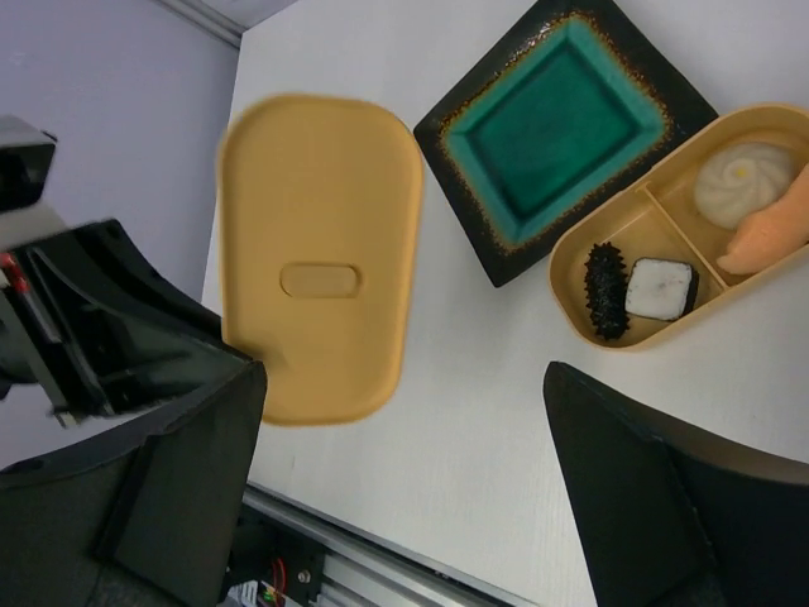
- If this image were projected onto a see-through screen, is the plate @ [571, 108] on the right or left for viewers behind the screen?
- left
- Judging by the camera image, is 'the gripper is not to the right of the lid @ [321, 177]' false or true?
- false
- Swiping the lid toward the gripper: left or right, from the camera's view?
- right
